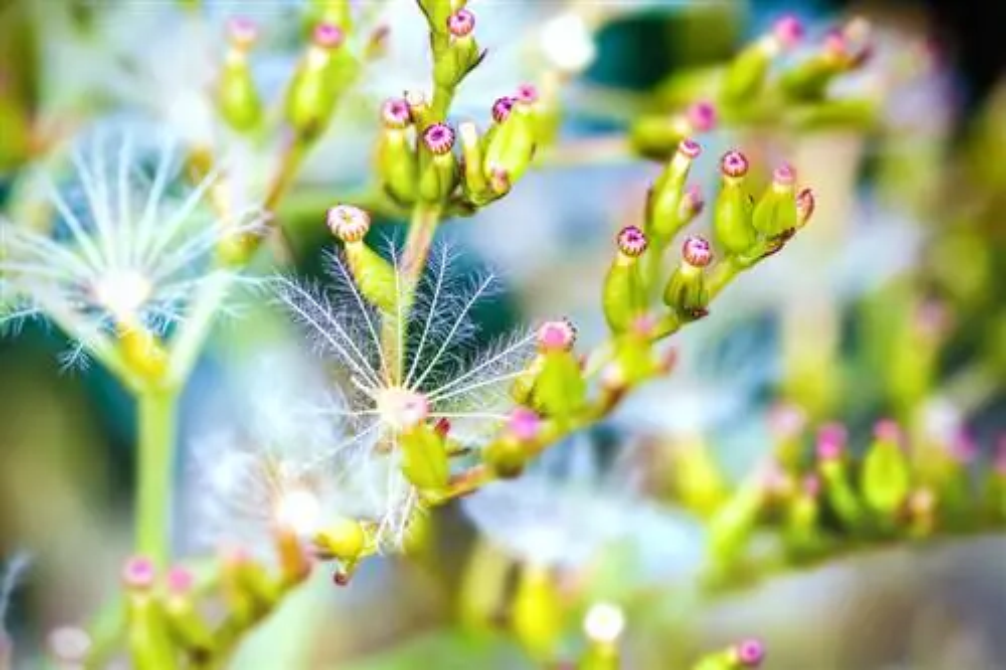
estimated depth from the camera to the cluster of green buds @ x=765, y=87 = 131mm
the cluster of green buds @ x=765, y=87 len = 11mm
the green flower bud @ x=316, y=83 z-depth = 118mm
